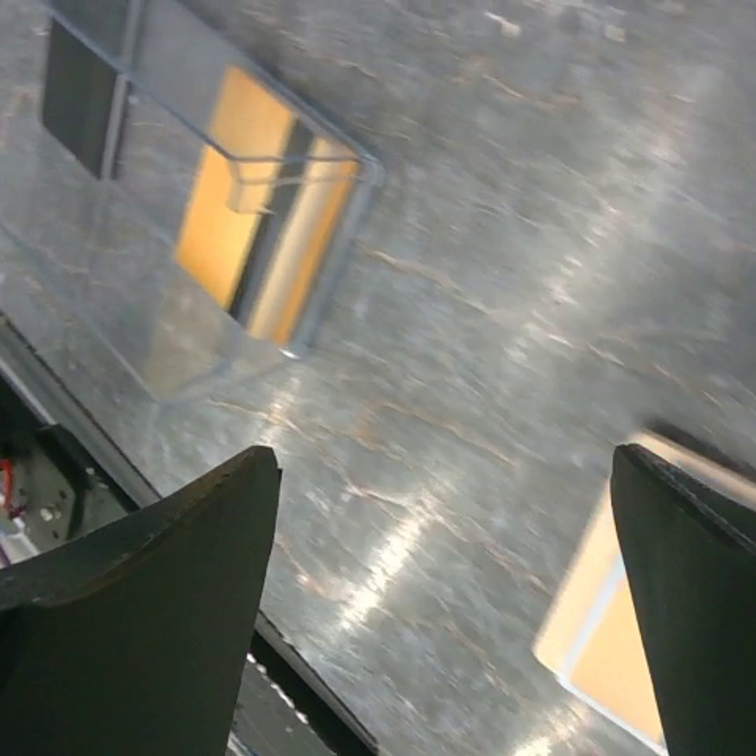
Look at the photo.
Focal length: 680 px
TCP lateral offset to the card holder located at (x=607, y=632) - right by 53 millimeters
camera depth of the card holder located at (x=607, y=632) - 223 millimeters
